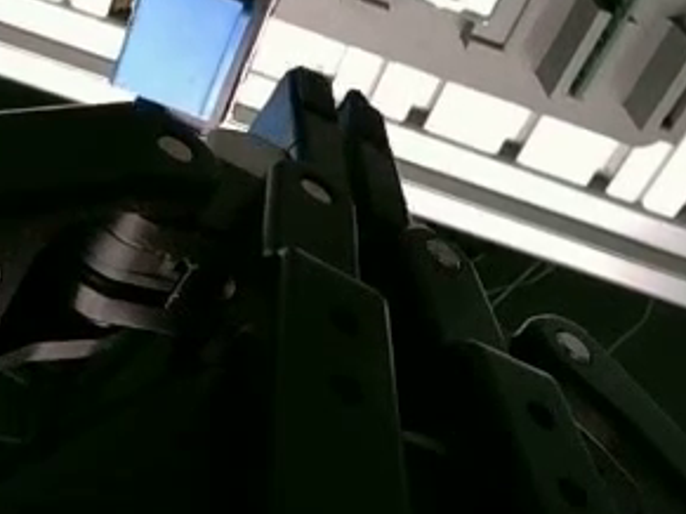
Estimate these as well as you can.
Could you estimate how far point x=668, y=8 is from the camera, in inches? Digits only.
13.0
whether point x=486, y=310 is farther from the viewer than point x=274, y=260
Yes or no?
Yes.
How far does the camera sit from point x=187, y=295, in inches? Digits only.
4.5
the depth at point x=583, y=368, in inches? Digits only.
4.8
Please report the distance between the lens and point x=265, y=203. In inches, please. Digits only.
4.6
What's the camera's distance to point x=649, y=465, in inches? Digits only.
4.5
Could you tell me how far apart point x=265, y=203 and point x=668, y=8 really are, in inches? Digits only.
10.2
